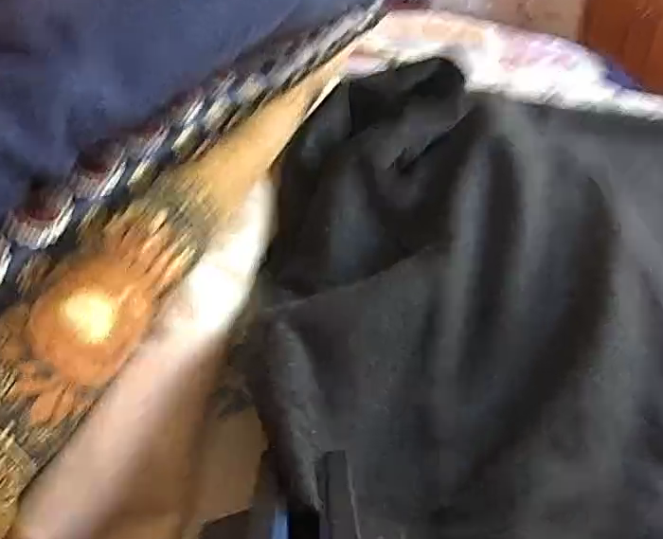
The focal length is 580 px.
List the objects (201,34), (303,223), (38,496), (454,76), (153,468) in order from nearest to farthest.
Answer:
1. (38,496)
2. (153,468)
3. (201,34)
4. (303,223)
5. (454,76)

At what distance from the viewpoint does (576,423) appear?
6.06 inches

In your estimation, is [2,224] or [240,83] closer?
[2,224]

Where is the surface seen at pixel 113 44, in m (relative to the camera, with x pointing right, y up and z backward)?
(-0.052, 0.055, -0.127)

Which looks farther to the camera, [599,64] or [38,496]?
[599,64]

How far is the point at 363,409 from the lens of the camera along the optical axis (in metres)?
0.15

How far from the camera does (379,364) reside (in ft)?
0.52

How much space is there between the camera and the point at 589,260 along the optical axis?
0.20 m

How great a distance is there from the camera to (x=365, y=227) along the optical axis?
0.690ft

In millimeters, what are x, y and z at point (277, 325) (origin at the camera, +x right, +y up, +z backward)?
(-15, -15, -161)

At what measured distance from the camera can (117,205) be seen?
14.1 cm

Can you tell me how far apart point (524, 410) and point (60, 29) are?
159 millimetres

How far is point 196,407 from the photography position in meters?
0.15

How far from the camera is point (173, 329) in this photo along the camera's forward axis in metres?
0.15

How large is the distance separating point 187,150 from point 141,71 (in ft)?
0.10

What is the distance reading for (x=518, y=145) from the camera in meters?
0.25

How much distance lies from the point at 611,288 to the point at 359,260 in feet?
0.30

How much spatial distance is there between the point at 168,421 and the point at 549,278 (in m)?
0.14

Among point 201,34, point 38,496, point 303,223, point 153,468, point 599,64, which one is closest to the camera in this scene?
point 38,496

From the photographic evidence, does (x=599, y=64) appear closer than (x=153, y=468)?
No

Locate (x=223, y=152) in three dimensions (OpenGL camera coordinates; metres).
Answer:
(-0.033, 0.037, -0.177)

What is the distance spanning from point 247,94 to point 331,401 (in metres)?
0.10

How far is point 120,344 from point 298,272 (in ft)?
0.26
